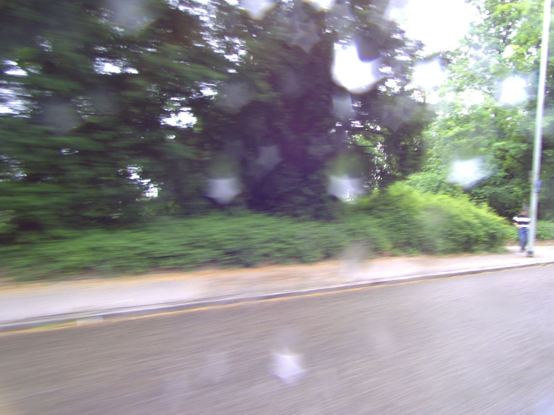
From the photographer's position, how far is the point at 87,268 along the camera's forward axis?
6893 mm

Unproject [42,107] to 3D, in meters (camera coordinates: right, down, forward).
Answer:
(-3.98, -1.63, 6.04)

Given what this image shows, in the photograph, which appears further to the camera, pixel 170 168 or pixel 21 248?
pixel 170 168

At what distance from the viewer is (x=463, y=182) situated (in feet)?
71.0

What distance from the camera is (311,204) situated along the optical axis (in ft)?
33.0

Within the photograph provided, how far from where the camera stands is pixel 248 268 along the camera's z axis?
7991 millimetres

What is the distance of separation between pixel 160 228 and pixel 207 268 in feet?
4.72

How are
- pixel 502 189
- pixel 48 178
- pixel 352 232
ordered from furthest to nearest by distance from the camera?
pixel 502 189
pixel 352 232
pixel 48 178

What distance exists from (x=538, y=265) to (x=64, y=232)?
1195cm

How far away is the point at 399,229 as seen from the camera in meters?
11.0

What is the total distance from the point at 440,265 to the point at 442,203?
374 cm

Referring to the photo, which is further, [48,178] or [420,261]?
[420,261]

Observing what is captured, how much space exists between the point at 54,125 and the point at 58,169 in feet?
5.20

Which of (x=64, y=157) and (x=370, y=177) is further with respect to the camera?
(x=370, y=177)

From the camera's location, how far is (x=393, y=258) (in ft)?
31.6

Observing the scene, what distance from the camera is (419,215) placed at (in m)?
11.3

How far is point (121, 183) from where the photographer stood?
744 cm

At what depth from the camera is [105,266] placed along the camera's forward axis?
700 centimetres

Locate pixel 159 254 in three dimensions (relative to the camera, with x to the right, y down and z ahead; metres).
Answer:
(-2.58, 1.00, 7.65)

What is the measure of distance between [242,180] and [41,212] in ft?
17.9

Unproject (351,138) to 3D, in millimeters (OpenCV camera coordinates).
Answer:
(2773, -2474, 12631)

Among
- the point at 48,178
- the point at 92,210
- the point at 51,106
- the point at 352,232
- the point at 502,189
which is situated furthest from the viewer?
the point at 502,189

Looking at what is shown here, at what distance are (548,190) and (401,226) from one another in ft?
49.1
